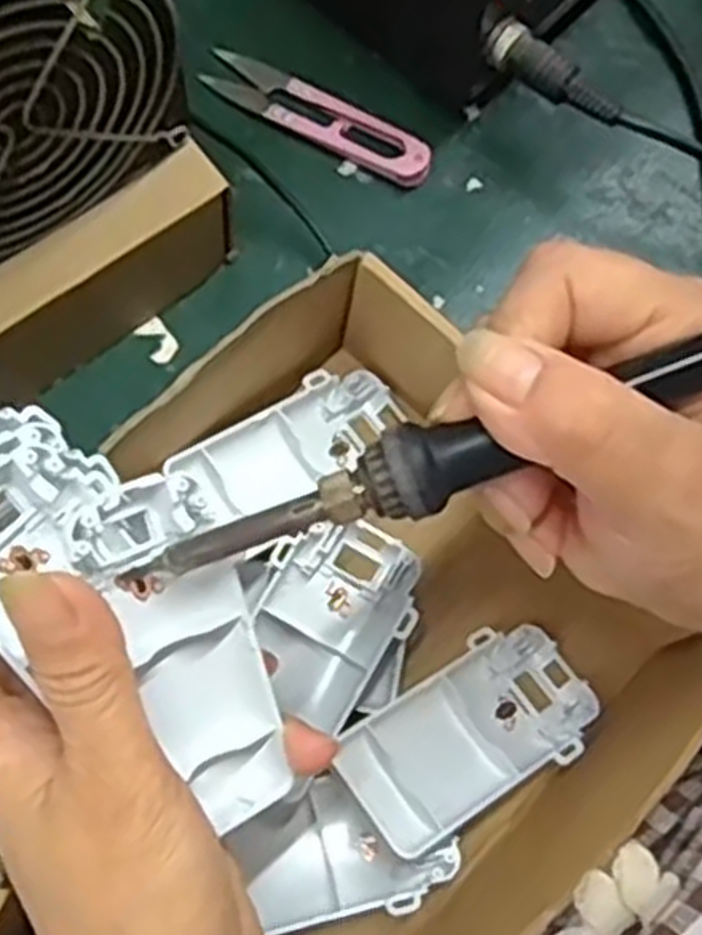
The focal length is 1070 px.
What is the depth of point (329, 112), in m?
0.439
